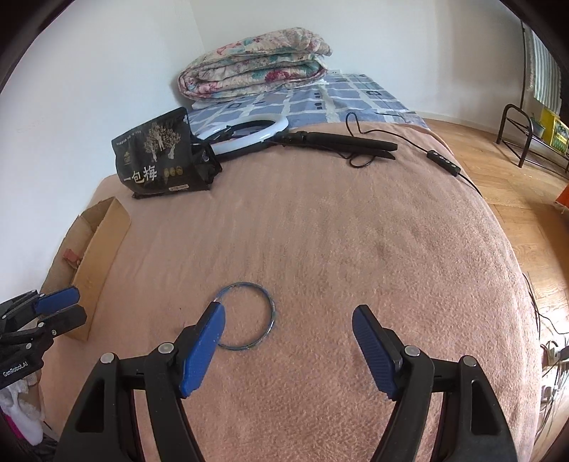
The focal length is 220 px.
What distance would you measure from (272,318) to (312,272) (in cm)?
6.1

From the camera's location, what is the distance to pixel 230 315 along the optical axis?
202 millimetres

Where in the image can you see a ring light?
[249, 137]

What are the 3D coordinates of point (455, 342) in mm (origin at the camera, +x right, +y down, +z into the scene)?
(155, 87, 140)

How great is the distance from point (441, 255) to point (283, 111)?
63.3cm

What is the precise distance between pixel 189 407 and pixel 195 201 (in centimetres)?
30.1

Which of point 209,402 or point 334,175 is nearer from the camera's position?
point 209,402

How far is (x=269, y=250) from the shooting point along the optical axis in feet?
0.80

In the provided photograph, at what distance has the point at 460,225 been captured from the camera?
0.21m

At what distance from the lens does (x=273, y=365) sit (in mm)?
167

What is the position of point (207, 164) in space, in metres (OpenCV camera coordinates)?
(-0.136, -0.144, 0.343)

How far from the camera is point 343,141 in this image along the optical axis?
33.6cm

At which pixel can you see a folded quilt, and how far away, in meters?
(256,64), 0.743 meters

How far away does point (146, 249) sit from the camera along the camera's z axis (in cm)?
29.0

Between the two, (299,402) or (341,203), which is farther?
(341,203)

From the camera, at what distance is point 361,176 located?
30.1cm

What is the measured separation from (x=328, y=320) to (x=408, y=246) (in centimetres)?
12.1

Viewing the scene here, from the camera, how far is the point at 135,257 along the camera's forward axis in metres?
0.28

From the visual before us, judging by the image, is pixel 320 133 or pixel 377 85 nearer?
pixel 320 133
